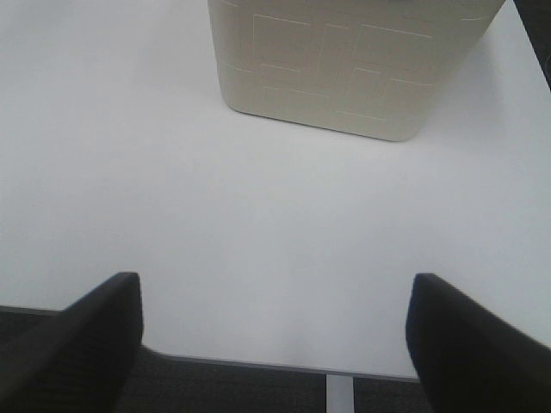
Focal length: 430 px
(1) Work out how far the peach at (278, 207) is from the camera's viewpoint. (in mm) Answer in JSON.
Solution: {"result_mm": null}
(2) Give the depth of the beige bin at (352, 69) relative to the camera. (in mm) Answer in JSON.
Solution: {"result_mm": 315}
